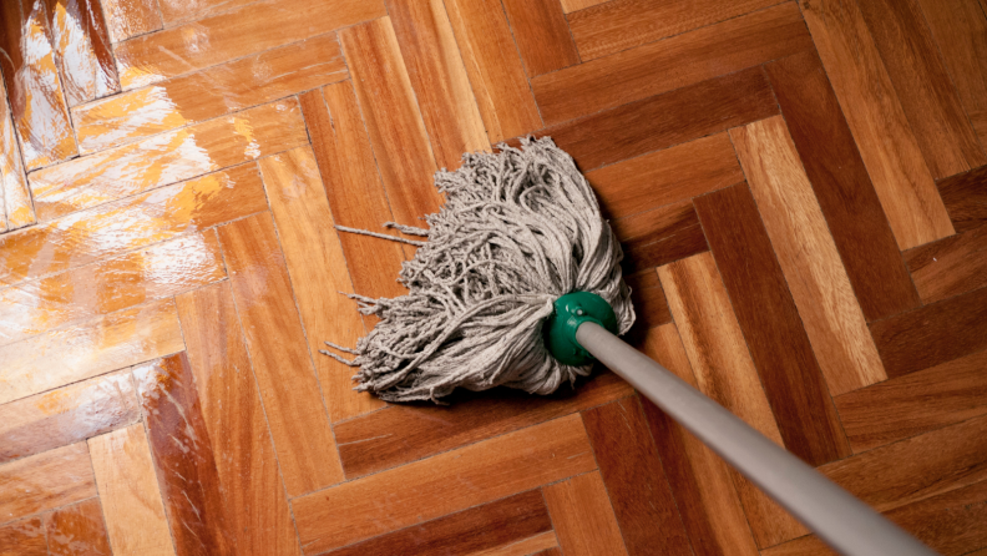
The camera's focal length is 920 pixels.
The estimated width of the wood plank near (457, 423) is 4.5 centimeters.
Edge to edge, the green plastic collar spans 5.9 centimeters.
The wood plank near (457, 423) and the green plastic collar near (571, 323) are 14.9 centimeters apart.
